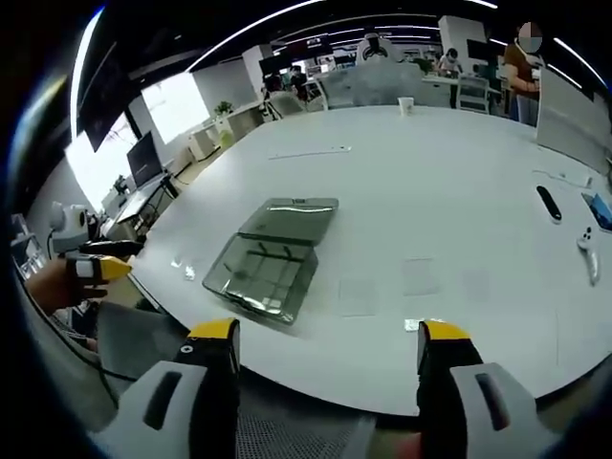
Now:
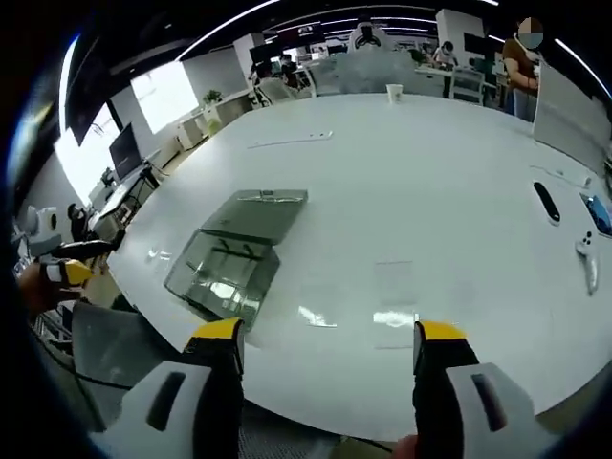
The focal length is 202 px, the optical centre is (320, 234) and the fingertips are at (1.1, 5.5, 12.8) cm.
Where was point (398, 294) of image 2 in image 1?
[423, 287]
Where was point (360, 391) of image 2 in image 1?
[396, 372]
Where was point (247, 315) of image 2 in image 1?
[290, 309]
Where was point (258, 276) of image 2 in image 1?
[300, 275]
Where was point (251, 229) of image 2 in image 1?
[292, 232]
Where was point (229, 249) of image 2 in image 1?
[267, 251]
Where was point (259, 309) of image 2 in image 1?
[301, 303]
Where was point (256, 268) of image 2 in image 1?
[299, 267]
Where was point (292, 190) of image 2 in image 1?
[323, 198]
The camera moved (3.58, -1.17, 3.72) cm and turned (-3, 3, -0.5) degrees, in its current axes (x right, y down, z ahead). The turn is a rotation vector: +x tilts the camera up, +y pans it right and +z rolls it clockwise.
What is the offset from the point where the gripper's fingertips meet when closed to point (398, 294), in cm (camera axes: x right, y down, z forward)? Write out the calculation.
Same point in image 1: (423, 287)
Lens distortion: too large to triangulate
Estimated depth: about 21.4 cm
Right of the camera: about 9.0 cm
Down from the camera: about 6.9 cm
From the fingertips = (right, down, depth) - fingertips = (9.0, 6.9, 21.4) - (1.1, 5.5, 12.8) = (7.9, 1.4, 8.6) cm
Would the fingertips close on that exact spot? no
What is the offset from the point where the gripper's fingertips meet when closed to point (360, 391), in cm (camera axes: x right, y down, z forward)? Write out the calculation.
Same point in image 1: (396, 372)
Lens distortion: too large to triangulate
Estimated depth: about 15.4 cm
Right of the camera: about 4.1 cm
Down from the camera: about 15.8 cm
From the fingertips = (right, down, depth) - fingertips = (4.1, 15.8, 15.4) - (1.1, 5.5, 12.8) = (3.0, 10.3, 2.6) cm
Would the fingertips close on that exact spot? no
